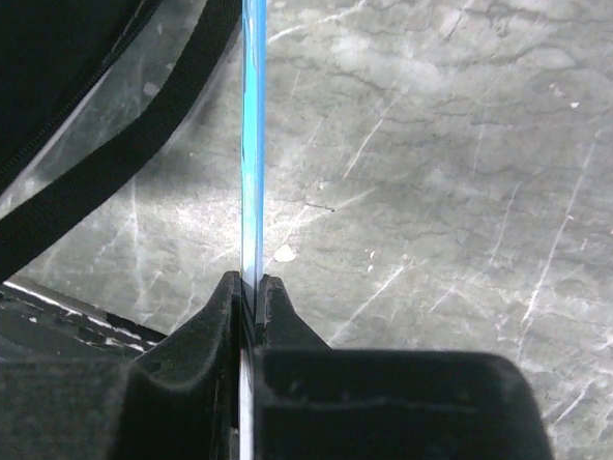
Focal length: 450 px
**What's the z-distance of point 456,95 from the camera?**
19.5 cm

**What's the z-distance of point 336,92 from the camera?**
20.4 cm

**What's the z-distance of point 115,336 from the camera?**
26.6 cm

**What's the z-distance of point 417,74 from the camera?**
19.5 cm

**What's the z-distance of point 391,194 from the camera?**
21.1 cm

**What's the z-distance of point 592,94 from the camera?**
18.5 cm

